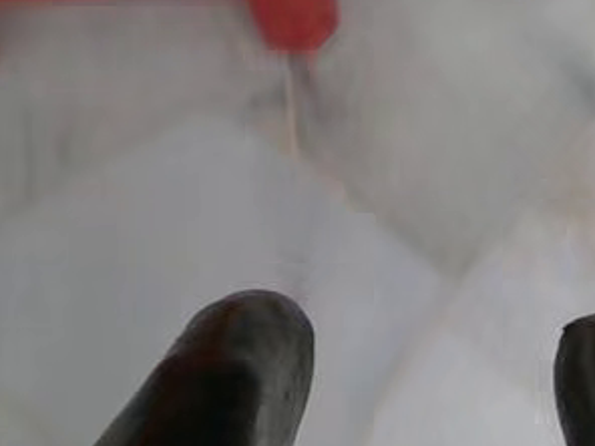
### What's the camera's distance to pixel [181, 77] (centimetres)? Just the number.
70.6

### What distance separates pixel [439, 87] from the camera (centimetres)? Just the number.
69.6

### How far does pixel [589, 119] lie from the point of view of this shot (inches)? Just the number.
27.0

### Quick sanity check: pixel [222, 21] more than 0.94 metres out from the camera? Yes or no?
No

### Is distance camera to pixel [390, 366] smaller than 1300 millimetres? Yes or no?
Yes

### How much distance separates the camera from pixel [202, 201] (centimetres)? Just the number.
68.5

